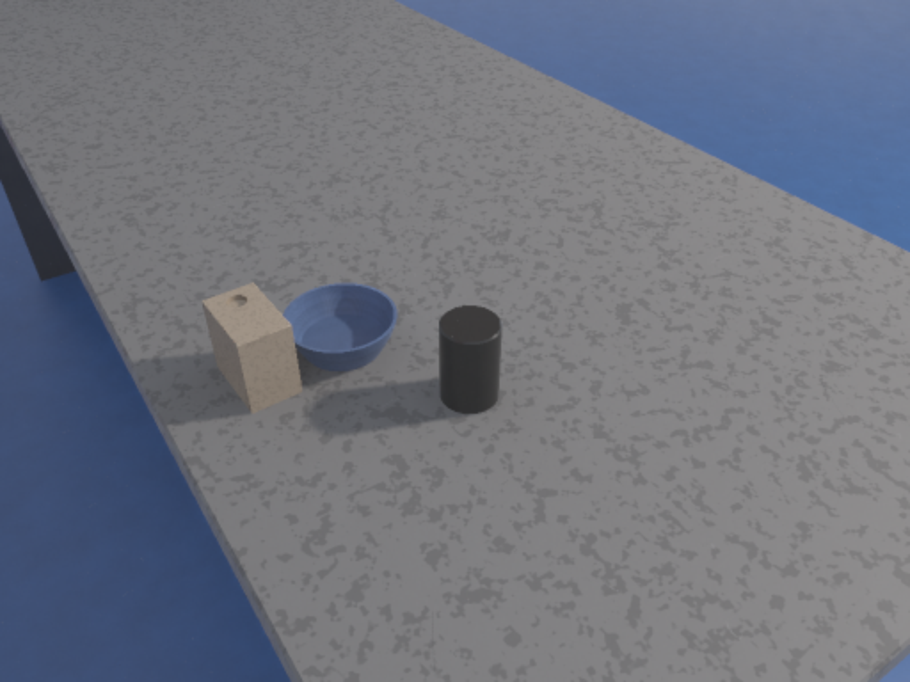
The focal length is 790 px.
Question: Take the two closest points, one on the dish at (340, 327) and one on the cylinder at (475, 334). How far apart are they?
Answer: Around 46 mm.

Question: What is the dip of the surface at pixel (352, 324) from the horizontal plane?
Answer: Around 1 deg.

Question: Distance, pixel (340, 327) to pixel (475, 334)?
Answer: Around 141 mm.

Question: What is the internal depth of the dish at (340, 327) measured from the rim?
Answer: Around 22 mm.

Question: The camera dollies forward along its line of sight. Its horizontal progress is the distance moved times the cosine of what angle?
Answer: Around 39 deg.

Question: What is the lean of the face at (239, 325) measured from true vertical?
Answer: Around 90 deg.

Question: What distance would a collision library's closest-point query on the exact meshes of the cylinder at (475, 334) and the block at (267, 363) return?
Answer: Around 97 mm.

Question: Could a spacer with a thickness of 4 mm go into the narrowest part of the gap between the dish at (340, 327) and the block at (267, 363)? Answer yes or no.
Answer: Yes.

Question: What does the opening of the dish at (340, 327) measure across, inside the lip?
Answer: Around 79 mm.

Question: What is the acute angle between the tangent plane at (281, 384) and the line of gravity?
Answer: Around 0 deg.

